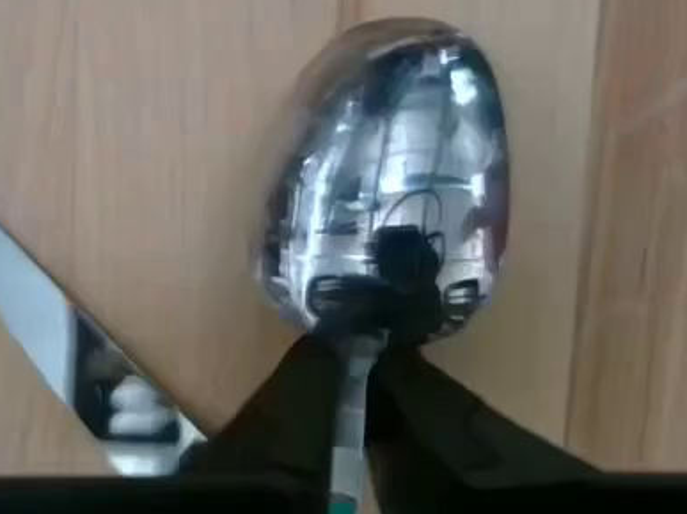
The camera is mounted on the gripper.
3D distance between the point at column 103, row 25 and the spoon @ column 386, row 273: 58 mm
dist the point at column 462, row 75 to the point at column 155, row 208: 51 mm
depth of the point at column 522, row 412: 98 mm
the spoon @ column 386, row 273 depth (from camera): 87 mm
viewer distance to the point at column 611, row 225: 96 mm
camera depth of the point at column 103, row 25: 86 mm
